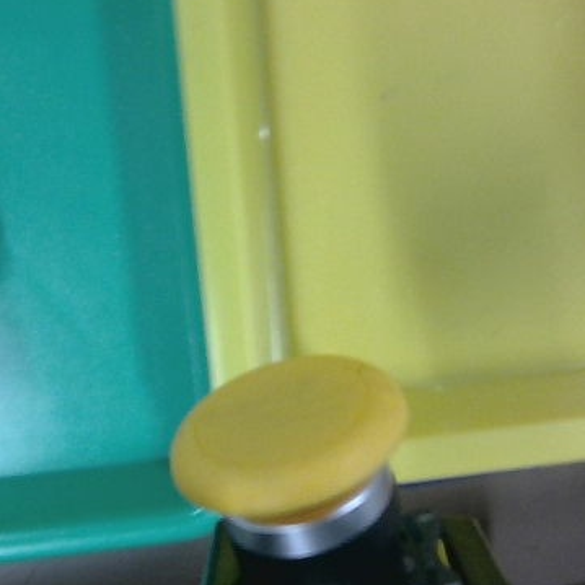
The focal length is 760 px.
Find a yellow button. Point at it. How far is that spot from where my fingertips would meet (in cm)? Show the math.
Where the fingertips would meet: pixel (344, 564), depth ≈ 16.0 cm
Yellow button: pixel (294, 434), depth ≈ 13.0 cm
Forward = object depth − fingertip depth = 13.0 − 16.0 = -3.0 cm
Right of the fingertips ≈ -1.1 cm
Down from the fingertips ≈ -3.3 cm
Distance = √(forward² + right² + down²) = √((-3.0)² + (-1.1)² + (-3.3)²) = 4.6 cm
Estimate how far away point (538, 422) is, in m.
0.261
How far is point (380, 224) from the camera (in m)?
0.266
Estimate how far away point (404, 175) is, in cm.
26.6
